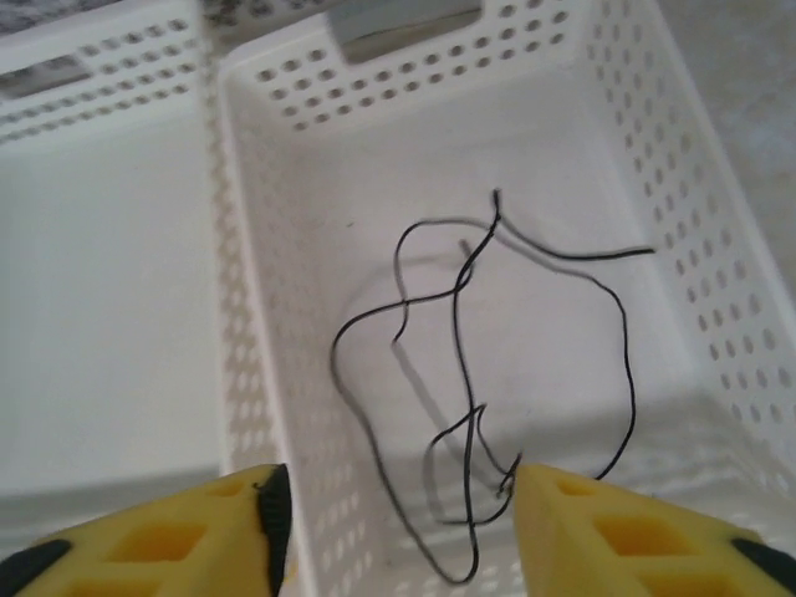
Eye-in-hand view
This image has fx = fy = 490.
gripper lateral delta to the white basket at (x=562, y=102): 3.9 in right
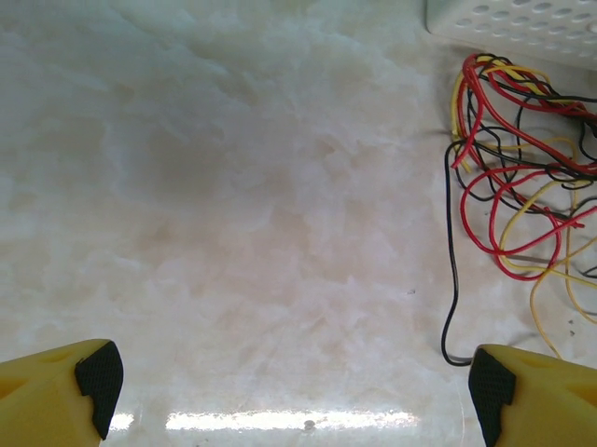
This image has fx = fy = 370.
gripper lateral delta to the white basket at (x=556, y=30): 6.7 in right
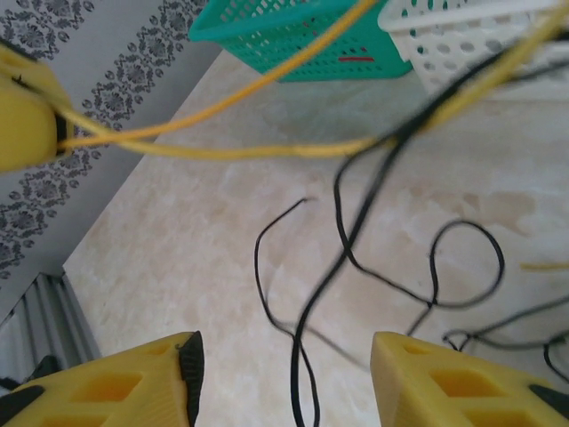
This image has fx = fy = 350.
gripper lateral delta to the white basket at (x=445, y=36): 3.8 in right
